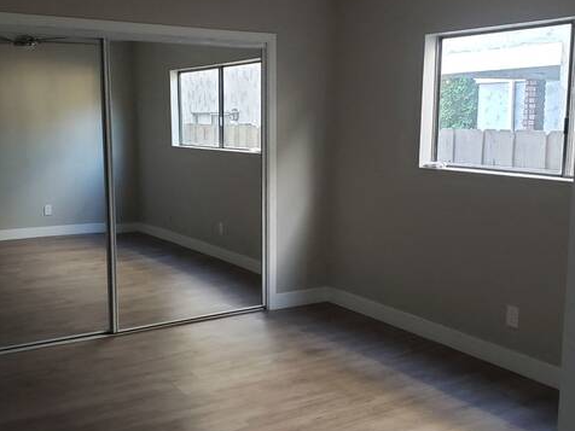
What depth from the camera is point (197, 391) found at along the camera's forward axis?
3.48m

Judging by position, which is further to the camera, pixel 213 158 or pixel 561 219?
pixel 213 158

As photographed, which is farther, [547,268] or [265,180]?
[265,180]

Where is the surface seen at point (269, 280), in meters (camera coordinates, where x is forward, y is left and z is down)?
(5.00, 0.14, 0.52)

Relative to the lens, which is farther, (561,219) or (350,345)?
(350,345)

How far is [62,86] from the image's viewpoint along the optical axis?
174 inches

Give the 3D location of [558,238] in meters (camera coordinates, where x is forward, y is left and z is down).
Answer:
(3.53, -1.48, 0.13)

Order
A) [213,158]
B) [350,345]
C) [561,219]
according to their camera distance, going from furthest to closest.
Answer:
[213,158]
[350,345]
[561,219]

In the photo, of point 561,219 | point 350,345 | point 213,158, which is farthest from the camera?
point 213,158

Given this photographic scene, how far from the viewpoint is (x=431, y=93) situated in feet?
14.2

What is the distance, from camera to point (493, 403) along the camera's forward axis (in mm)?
3419

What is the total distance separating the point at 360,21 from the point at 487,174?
1.62 m

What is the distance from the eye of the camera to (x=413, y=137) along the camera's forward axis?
14.5ft

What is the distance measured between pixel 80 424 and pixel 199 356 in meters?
1.04

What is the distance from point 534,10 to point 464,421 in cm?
223

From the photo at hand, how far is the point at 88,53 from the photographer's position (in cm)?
419

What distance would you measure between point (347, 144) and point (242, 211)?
1.00m

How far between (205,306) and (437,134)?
7.07 ft

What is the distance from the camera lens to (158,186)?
491cm

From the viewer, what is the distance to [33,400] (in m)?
3.33

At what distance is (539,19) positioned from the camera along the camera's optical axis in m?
3.52

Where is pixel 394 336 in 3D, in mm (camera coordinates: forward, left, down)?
(4452, -744, 844)

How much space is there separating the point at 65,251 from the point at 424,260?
104 inches
